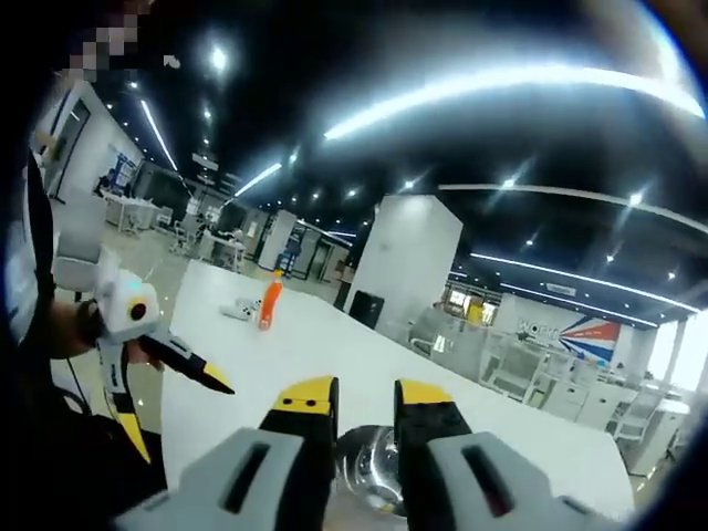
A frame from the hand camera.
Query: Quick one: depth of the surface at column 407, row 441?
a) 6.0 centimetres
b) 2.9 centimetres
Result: a
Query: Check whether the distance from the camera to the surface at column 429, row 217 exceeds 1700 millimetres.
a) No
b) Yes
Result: b
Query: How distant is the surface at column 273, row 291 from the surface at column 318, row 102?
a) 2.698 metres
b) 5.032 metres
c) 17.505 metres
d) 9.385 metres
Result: a
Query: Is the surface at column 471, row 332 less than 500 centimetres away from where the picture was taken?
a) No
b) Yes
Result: b
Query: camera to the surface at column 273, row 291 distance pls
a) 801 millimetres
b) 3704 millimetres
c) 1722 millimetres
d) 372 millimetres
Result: a
